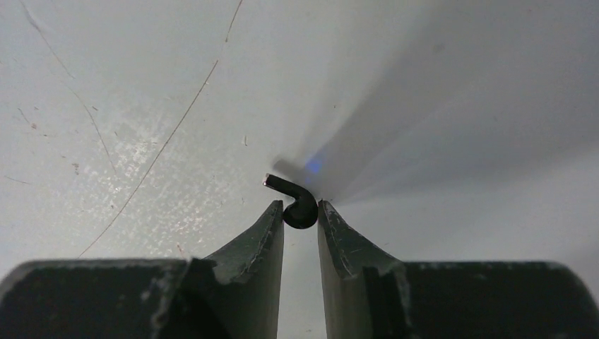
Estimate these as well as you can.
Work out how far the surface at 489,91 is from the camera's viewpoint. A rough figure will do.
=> Approx. 12 cm
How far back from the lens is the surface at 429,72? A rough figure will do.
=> Approx. 11 cm
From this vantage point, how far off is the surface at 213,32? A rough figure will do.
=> Approx. 11 cm
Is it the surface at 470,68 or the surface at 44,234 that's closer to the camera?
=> The surface at 470,68
